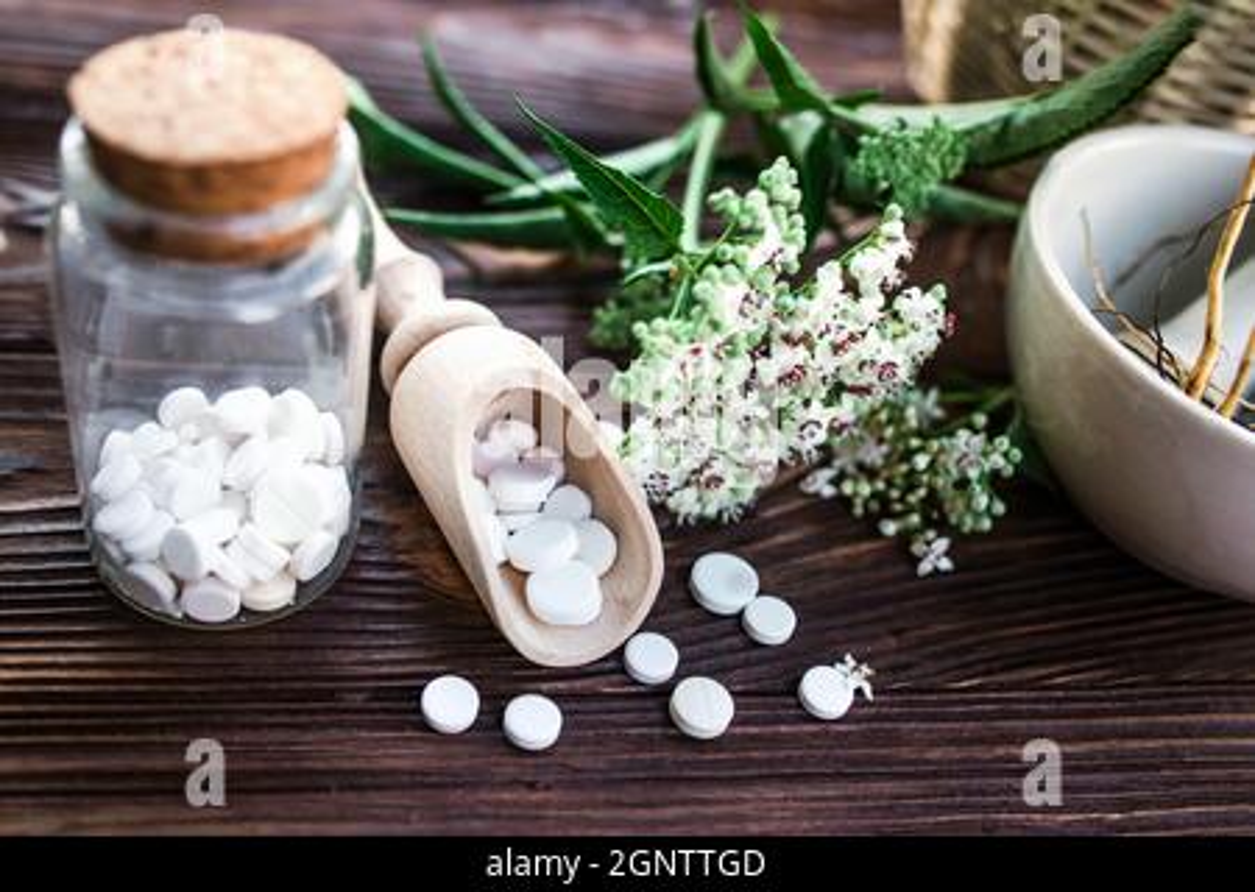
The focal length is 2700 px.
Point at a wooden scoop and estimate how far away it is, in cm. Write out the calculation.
Pixel: (447, 419)
Edge pixels: (363, 185), (614, 648)
Apparent span = sqrt((614 - 363)**2 + (648 - 185)**2) = 527 px
True span ~ 7.8 cm
Depth = focal length * true span / apparent span = 2700 * 7.8 / 527 = 40.0 cm
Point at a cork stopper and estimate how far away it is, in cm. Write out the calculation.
Pixel: (210, 129)
Edge pixels: (73, 110), (336, 143)
Apparent span = sqrt((336 - 73)**2 + (143 - 110)**2) = 265 px
True span ~ 3.4 cm
Depth = focal length * true span / apparent span = 2700 * 3.4 / 265 = 34.6 cm
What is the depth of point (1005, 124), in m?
0.435
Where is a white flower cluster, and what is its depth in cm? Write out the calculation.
Pixel: (771, 355)
Edge pixels: (642, 483), (899, 213)
Apparent span = sqrt((899 - 642)**2 + (483 - 213)**2) = 373 px
True span ~ 5.4 cm
Depth = focal length * true span / apparent span = 2700 * 5.4 / 373 = 39.1 cm
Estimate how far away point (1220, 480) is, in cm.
39.3
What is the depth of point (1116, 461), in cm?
40.7
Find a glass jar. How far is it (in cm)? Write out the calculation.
Pixel: (213, 355)
Edge pixels: (202, 216), (230, 623)
Apparent span = sqrt((230 - 202)**2 + (623 - 216)**2) = 408 px
True span ~ 5.9 cm
Depth = focal length * true span / apparent span = 2700 * 5.9 / 408 = 39.0 cm
